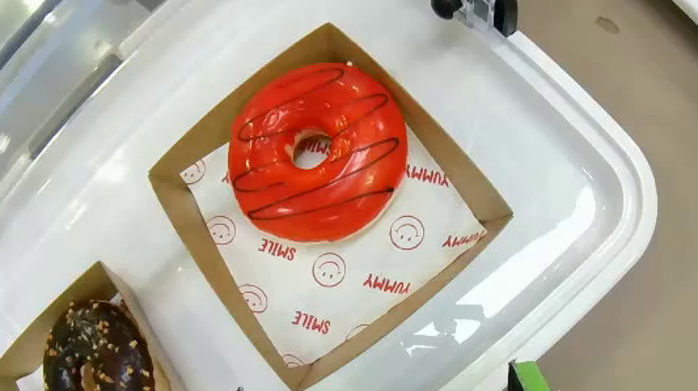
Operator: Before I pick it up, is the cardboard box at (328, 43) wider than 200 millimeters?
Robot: no
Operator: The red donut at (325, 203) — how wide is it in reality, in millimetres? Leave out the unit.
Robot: 88
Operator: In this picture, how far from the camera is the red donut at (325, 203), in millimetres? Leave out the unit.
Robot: 217
